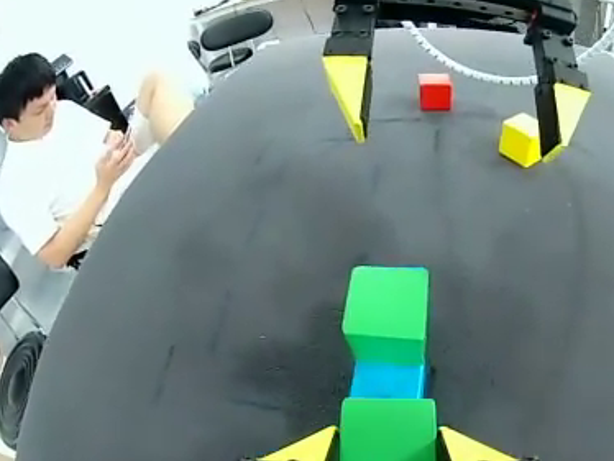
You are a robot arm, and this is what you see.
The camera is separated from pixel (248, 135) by 37.3 centimeters.
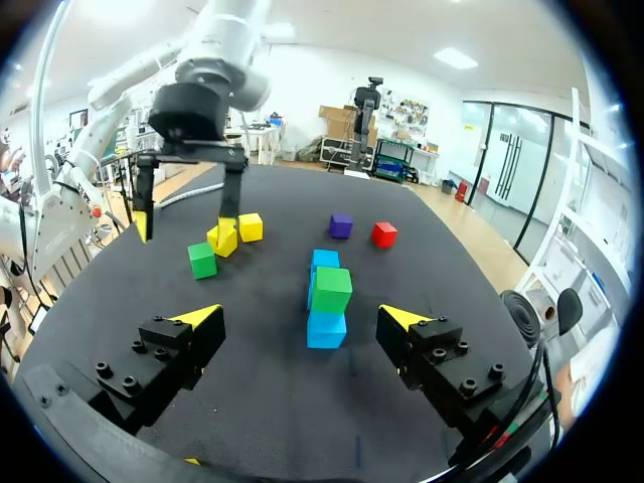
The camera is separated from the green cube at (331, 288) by 16.8 centimeters.
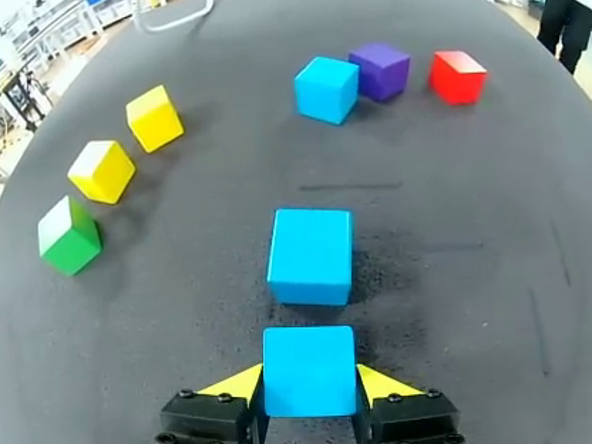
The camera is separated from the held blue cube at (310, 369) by 8.9 centimeters.
